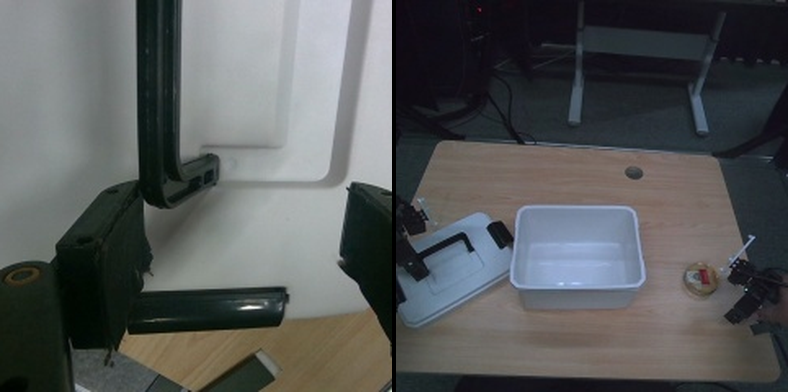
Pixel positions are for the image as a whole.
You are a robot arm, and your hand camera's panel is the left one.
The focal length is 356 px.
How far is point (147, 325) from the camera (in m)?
0.147
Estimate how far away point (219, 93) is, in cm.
13.2
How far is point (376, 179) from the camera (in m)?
0.145
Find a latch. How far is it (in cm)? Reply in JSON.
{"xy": [205, 311], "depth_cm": 14.9}
